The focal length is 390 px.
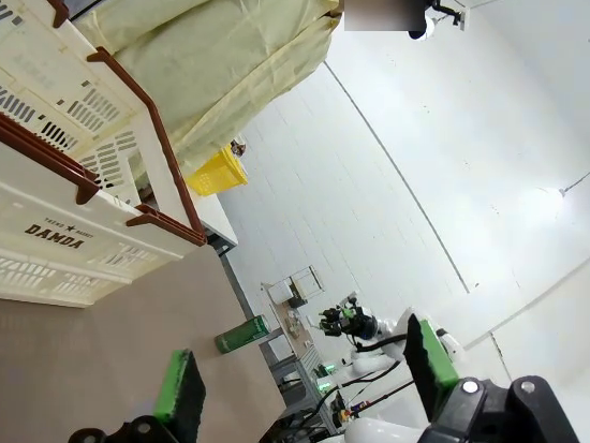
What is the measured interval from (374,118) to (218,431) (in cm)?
452.4

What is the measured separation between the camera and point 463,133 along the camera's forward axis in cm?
438.7

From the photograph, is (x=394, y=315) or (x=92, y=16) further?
(x=394, y=315)

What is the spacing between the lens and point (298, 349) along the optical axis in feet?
8.96

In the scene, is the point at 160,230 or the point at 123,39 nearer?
the point at 160,230

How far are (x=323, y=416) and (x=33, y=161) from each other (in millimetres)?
2707

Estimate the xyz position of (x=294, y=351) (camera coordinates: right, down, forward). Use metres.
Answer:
(-0.001, 0.905, 2.613)

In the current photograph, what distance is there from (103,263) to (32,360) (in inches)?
5.48

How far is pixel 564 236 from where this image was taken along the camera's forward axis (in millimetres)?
3951

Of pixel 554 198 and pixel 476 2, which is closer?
pixel 554 198

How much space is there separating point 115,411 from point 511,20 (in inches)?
226.83

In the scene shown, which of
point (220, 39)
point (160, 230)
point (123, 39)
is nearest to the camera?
point (160, 230)

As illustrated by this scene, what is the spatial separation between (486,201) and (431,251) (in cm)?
91.0

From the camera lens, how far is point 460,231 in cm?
431.2

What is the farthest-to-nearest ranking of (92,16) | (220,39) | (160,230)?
(220,39) > (92,16) > (160,230)

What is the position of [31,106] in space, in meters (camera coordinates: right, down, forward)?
(-0.351, -0.158, 0.422)

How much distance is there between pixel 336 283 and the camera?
461.0 cm

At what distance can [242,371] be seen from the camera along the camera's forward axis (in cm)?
96.1

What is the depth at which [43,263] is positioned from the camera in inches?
12.45

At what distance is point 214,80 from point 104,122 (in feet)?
1.24

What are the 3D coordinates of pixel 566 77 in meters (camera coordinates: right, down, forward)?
(3.518, -1.885, 3.919)

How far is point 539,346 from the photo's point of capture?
3907 mm

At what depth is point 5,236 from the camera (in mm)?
251
